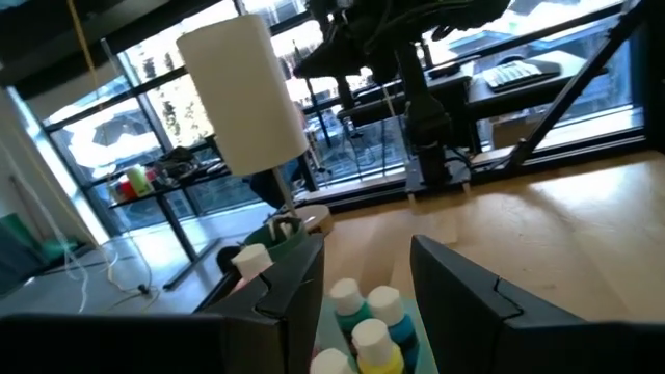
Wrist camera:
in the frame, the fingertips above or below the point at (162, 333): Above.
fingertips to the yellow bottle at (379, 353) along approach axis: 9.0 centimeters.
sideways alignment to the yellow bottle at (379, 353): Right by 2.1 centimeters.
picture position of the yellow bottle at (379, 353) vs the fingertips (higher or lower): Lower.
